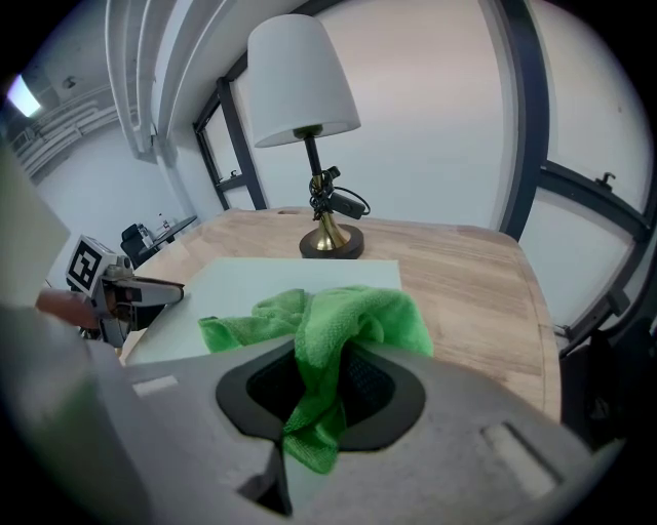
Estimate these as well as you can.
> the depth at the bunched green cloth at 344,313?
0.082 m
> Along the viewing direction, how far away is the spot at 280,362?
0.065 m
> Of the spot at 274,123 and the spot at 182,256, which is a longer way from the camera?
the spot at 182,256
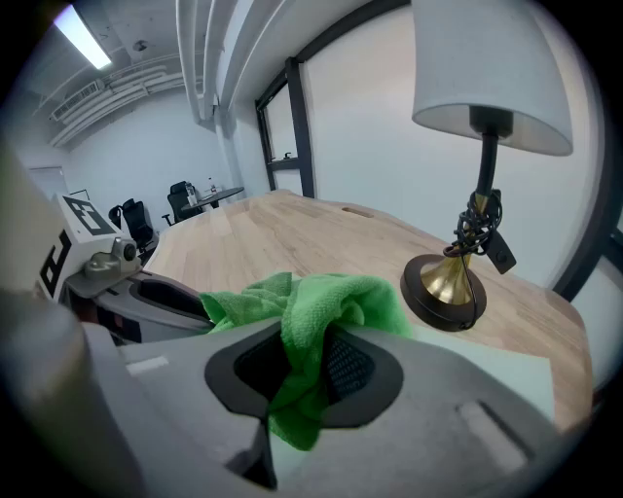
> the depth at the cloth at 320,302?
0.082 m
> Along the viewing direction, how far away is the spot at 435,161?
0.441 m
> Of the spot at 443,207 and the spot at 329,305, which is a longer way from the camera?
the spot at 443,207
